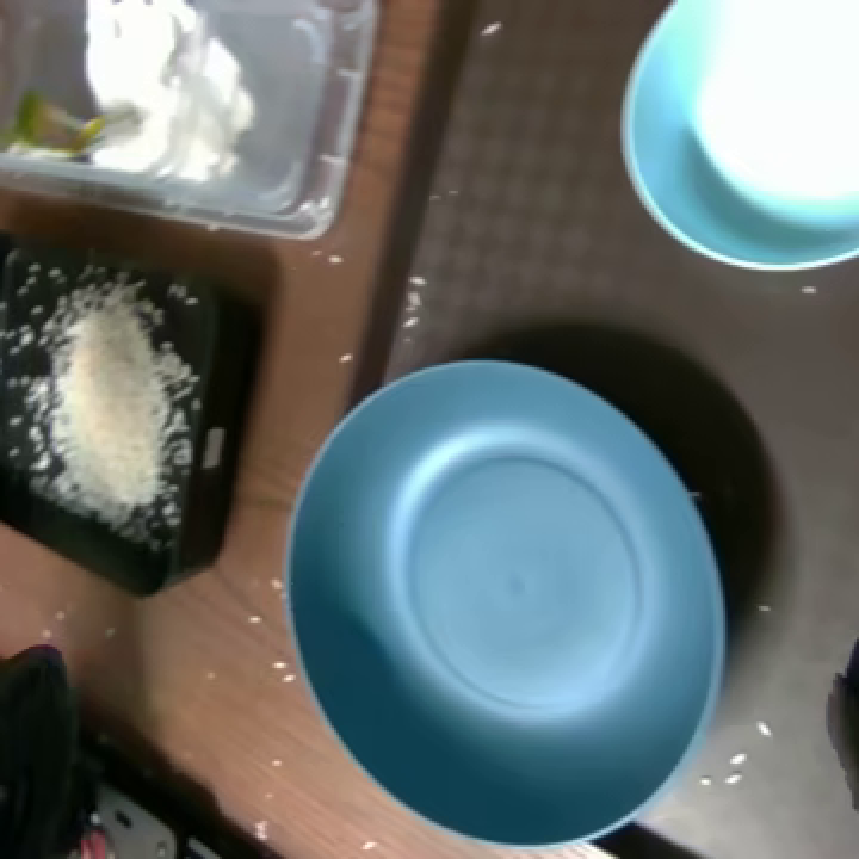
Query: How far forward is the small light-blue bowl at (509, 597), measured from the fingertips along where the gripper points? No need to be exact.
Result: About 23 cm
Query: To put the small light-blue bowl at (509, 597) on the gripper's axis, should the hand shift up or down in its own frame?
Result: Down
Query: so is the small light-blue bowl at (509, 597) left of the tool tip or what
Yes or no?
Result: No
